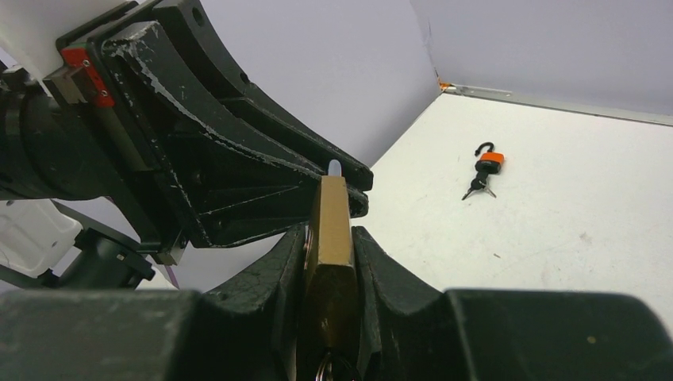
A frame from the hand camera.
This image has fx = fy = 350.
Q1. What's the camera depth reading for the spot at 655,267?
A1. The camera depth at the spot at 655,267 is 45.7 cm.

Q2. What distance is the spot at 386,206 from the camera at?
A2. The camera depth at the spot at 386,206 is 76.8 cm.

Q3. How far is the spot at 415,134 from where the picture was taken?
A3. The spot at 415,134 lies at roughly 88.2 cm from the camera.

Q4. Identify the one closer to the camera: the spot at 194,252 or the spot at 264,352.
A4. Comparing how far the spot at 194,252 and the spot at 264,352 are from the camera, the nearer is the spot at 264,352.

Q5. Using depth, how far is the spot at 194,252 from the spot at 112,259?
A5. Taking depth into account, the spot at 194,252 and the spot at 112,259 are 36.6 cm apart.

